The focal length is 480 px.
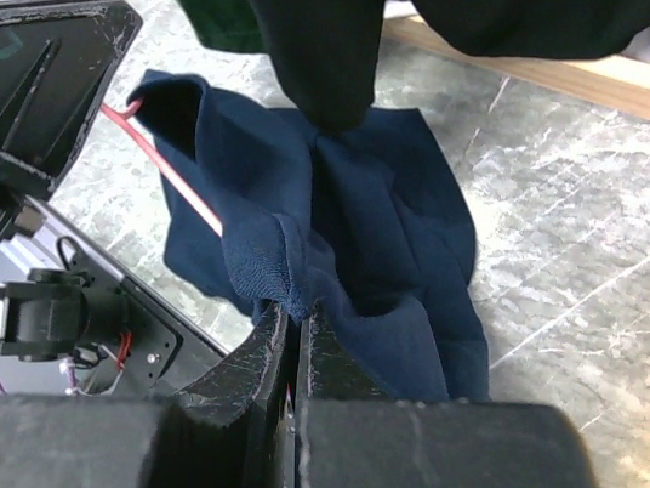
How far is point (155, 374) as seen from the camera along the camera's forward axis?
0.523m

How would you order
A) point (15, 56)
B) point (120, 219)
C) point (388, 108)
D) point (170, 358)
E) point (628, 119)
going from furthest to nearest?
point (120, 219)
point (170, 358)
point (388, 108)
point (628, 119)
point (15, 56)

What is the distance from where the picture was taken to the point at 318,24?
280 millimetres

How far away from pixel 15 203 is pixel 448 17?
0.297 meters

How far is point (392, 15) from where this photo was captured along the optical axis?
16.57 inches

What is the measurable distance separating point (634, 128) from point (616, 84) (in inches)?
1.95

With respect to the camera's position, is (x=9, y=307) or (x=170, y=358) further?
(x=170, y=358)

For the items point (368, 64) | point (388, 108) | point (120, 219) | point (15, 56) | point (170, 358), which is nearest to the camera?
point (15, 56)

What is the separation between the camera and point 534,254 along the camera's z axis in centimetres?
40.3

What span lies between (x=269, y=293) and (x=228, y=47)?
1.168 ft

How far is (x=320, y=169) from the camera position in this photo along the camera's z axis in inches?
16.54

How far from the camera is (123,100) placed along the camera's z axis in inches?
24.08

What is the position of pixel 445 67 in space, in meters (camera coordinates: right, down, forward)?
(0.114, -0.167, 0.454)

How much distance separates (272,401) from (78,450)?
44mm

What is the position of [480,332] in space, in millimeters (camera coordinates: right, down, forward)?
(126, 71, 386)

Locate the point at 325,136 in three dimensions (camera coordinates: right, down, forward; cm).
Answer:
(0.0, -9.6, 42.6)

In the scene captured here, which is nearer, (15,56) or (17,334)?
(15,56)

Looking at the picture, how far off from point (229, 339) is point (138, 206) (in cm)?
20.8

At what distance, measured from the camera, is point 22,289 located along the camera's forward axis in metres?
0.423

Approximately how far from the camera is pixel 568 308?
1.272ft

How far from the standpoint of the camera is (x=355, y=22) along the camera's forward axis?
1.025 feet

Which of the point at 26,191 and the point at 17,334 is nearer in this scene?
the point at 26,191

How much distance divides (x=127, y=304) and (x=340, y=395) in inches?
20.87
